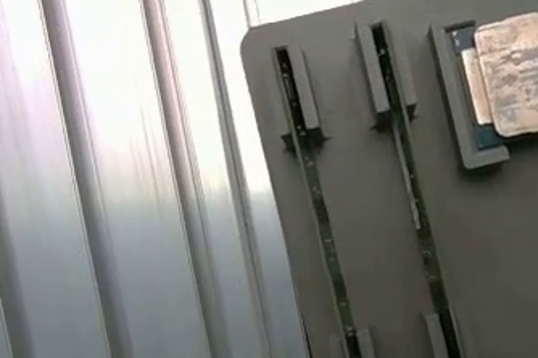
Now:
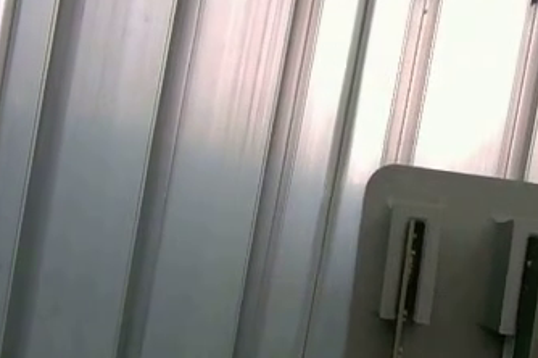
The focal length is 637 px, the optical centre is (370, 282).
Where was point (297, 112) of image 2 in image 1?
[164, 19]
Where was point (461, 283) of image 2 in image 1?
[343, 99]
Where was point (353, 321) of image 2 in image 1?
[270, 164]
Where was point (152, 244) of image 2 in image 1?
[88, 169]
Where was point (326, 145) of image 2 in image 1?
[197, 36]
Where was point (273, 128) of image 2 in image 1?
[149, 39]
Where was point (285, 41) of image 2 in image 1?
out of view
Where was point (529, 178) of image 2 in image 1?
out of view
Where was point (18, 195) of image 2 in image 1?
out of view
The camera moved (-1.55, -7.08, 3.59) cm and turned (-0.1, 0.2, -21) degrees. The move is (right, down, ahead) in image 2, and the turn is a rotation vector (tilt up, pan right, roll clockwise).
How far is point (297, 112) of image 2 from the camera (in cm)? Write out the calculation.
In image 1: (164, 19)
Lens distortion: small
Without the rotation = (164, 19) rotated by (0.1, -0.2, 21) degrees = (270, -39)
Parallax in y = -39 − 112 = -151 px
Pixels from centre = -39 − 282 = -321 px
Depth = (focal length × move down − pixels from centre × move ahead) ÷ parallax = (637 × (-7.08) − (-321) × 3.59) ÷ (-151) = (-4509.96 − (-1152.39)) ÷ (-151) = -3357.57 ÷ (-151) = 22.2 cm
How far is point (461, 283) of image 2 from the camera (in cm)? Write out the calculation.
In image 1: (343, 99)
Lens distortion: small
Without the rotation = (343, 99) rotated by (0.1, -0.2, 21) degrees = (408, 100)
Parallax in y = 100 − 283 = -183 px
Pixels from centre = 100 − 282 = -182 px
Depth = (focal length × move down − pixels from centre × move ahead) ÷ parallax = (637 × (-7.08) − (-182) × 3.59) ÷ (-183) = (-4509.96 − (-653.38)) ÷ (-183) = -3856.58 ÷ (-183) = 21.1 cm
